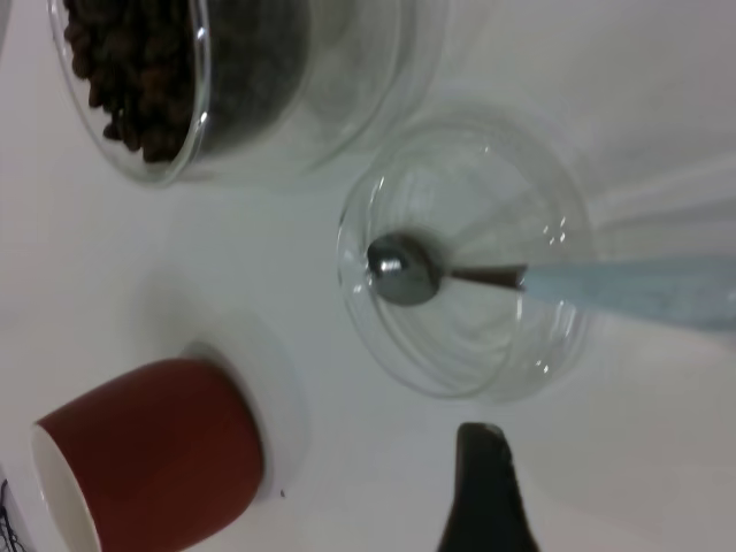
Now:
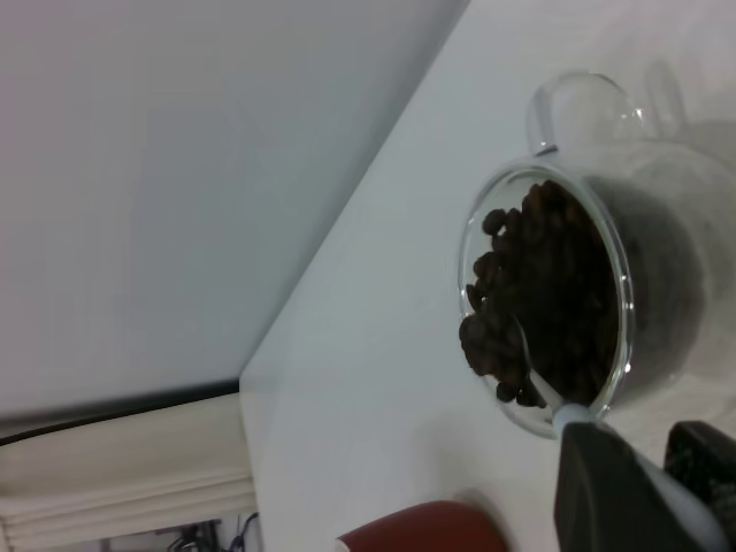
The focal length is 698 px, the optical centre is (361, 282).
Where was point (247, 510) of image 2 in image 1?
out of view
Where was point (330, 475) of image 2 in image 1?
[59, 389]
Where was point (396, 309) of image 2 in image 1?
[80, 168]
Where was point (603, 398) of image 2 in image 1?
moved
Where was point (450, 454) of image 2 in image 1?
[165, 312]
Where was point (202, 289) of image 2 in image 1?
out of view
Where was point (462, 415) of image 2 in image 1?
[168, 262]
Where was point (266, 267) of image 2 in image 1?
out of view
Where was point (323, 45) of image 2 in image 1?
out of view
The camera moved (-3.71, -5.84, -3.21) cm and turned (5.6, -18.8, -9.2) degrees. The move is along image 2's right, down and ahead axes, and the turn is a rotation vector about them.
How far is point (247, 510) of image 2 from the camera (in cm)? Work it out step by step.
Same point in image 1: out of view, so can't triangulate
Depth by eye ≈ 103.8 cm
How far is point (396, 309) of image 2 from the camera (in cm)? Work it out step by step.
Same point in image 1: (80, 168)
Lens distortion: small
Corrected for the turn = (80, 168) rotated by (-5.6, 18.8, 9.2) degrees = (338, 220)
Disparity in y = 220 − 309 = -89 px
Pixels from centre = 220 − 282 = -62 px
Depth = (focal length × move down − pixels from centre × move ahead) / disparity = (698 × (-5.84) − (-62) × (-3.21)) / (-89) = (-4076.32 − 199.02) / (-89) = -4275.34 / (-89) = 48.0 cm
